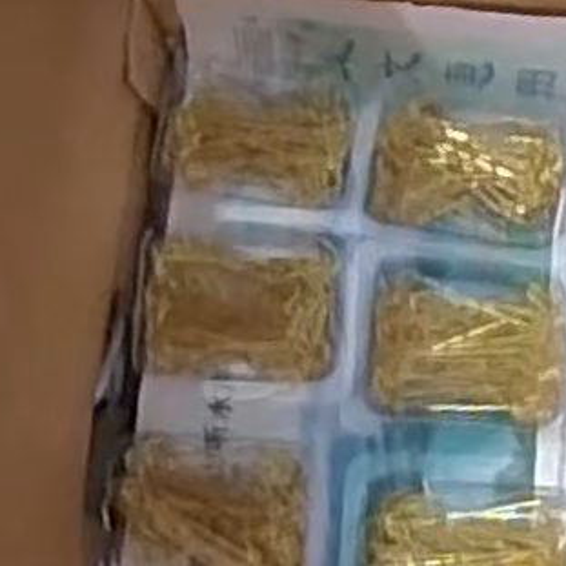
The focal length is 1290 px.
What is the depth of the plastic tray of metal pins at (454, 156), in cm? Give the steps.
Edge pixels: (373, 158), (561, 177)
Actual size ~ 7.4 cm
Apparent size = sqrt((561 - 373)**2 + (177 - 158)**2) = 189 px
Distance from the camera = focal length * actual size / apparent size = 1290 * 7.4 / 189 = 50.5 cm
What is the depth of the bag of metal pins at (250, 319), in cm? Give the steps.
Edge pixels: (144, 310), (333, 310)
Actual size ~ 7.2 cm
Apparent size = 333 - 144 = 189 px
Distance from the camera = focal length * actual size / apparent size = 1290 * 7.2 / 189 = 49.1 cm
